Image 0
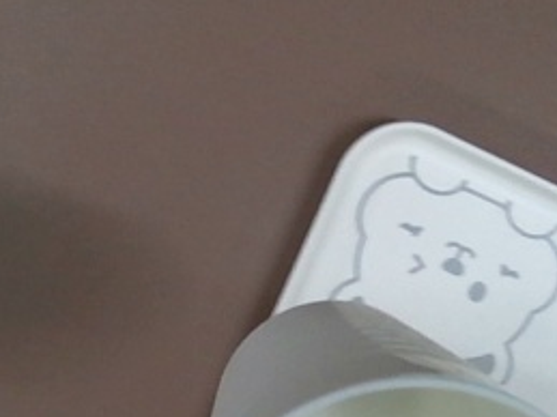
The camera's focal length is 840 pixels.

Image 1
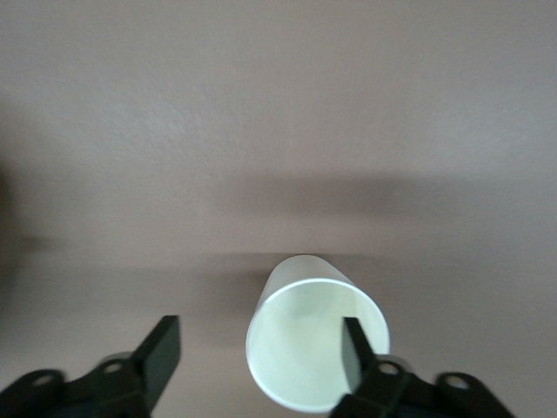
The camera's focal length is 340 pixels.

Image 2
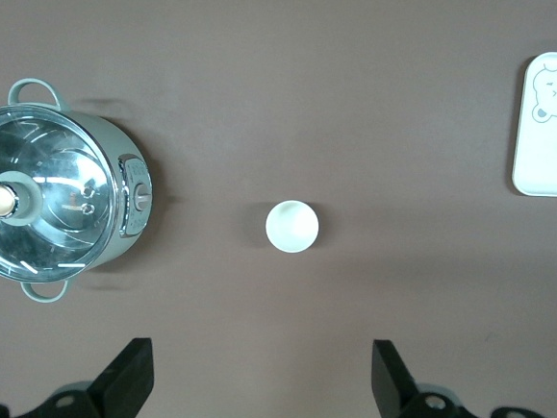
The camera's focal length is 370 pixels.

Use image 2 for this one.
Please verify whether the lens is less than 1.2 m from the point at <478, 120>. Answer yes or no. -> Yes.
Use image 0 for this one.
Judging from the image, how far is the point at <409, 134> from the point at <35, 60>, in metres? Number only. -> 0.166
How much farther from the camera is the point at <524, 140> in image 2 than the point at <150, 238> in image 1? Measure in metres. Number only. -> 0.339
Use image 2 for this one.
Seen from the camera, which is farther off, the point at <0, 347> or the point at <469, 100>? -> point at <0, 347>
